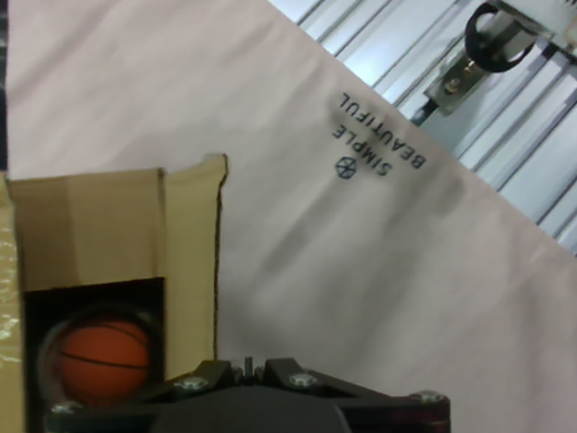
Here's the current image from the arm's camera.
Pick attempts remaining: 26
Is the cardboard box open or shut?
The cardboard box is open.
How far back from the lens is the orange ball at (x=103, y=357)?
Depth: 35.4 cm.
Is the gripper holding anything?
No, nothing is visibly held by the gripper.
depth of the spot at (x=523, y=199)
The depth is 46.0 cm.
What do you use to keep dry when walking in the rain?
An umbrella or raincoat
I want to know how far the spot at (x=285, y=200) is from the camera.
Depth: 43.8 cm.
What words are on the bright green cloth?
The cloth is pale pink, not bright green, and it reads "SIMPLE BEAUTIFUL".
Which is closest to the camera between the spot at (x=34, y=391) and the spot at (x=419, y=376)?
It's the spot at (x=34, y=391).
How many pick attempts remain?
26 attempts
